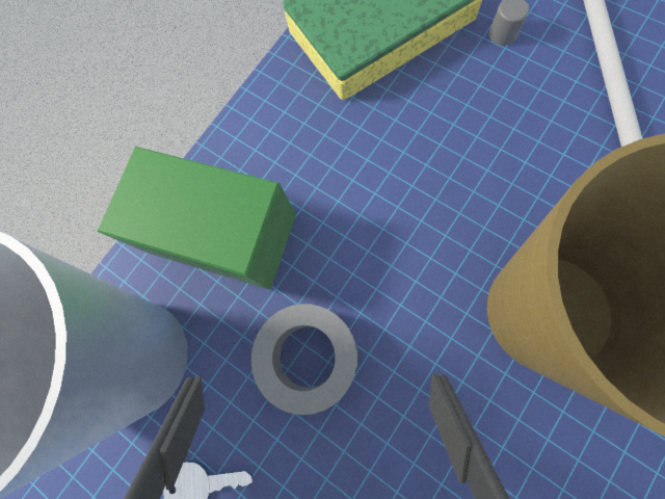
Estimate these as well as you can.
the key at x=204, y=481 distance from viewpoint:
19.9 cm.
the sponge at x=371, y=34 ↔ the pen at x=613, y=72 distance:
14.3 cm.
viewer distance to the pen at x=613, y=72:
22.7 cm.
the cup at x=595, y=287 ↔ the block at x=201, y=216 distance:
20.6 cm.
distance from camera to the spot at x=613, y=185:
13.9 cm.
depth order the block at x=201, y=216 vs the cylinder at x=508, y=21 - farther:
The cylinder.
